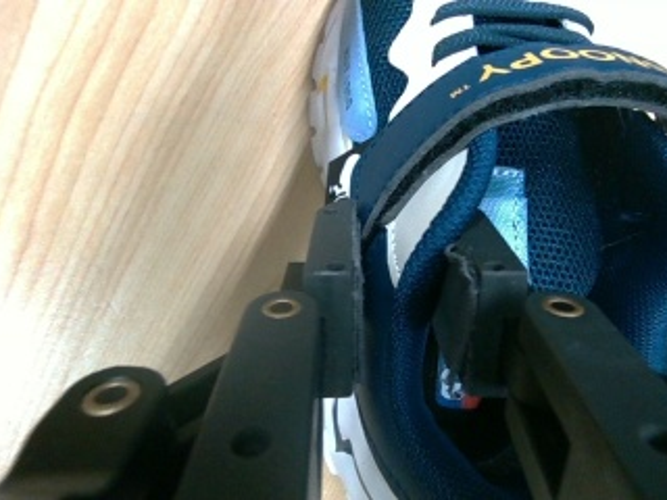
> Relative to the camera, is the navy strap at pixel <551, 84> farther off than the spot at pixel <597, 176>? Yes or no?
no
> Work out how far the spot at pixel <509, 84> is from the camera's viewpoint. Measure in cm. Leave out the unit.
8.9
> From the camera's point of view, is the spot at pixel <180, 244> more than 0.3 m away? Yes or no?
no
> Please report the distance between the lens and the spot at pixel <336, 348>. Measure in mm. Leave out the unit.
84
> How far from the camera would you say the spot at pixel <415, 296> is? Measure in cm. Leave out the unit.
9.6
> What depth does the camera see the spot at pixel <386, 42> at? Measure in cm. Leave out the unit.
12.7
